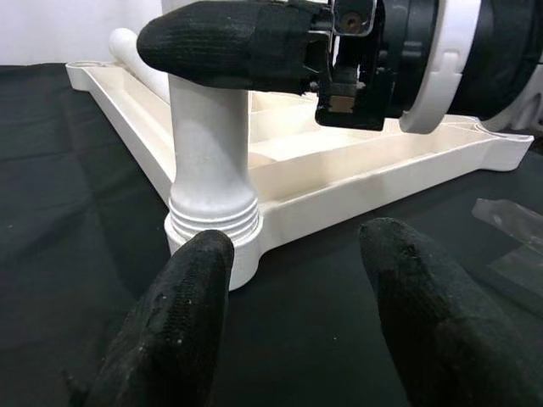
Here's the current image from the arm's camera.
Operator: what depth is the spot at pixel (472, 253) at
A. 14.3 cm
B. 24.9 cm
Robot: B. 24.9 cm
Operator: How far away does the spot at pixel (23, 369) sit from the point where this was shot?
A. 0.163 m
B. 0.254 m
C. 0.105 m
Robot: A. 0.163 m
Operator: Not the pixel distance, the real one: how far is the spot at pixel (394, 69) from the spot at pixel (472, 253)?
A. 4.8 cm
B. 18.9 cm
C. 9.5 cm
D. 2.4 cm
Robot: B. 18.9 cm
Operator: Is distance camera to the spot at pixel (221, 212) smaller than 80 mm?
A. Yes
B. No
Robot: B. No
